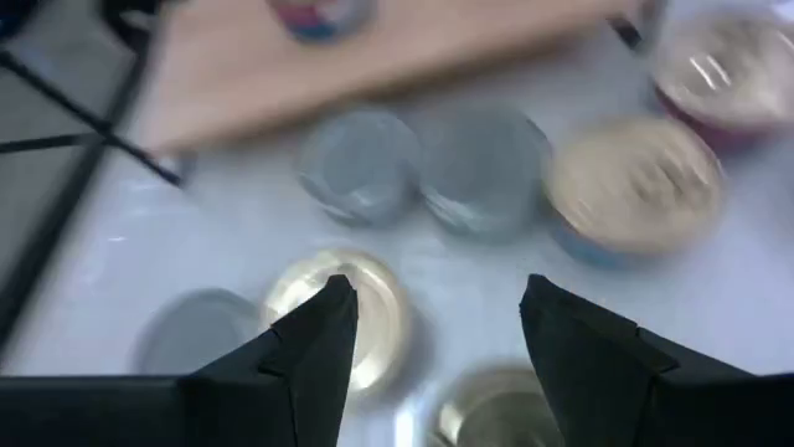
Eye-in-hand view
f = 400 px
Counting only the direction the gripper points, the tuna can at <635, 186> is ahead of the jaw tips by 11 centimetres.
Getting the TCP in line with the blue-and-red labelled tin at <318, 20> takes 8 centimetres left and 10 centimetres up.
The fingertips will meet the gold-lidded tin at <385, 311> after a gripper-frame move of 2 centimetres left, 6 centimetres down and 10 centimetres forward.
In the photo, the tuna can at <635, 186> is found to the right of the gripper.
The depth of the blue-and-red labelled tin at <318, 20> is 31 centimetres.
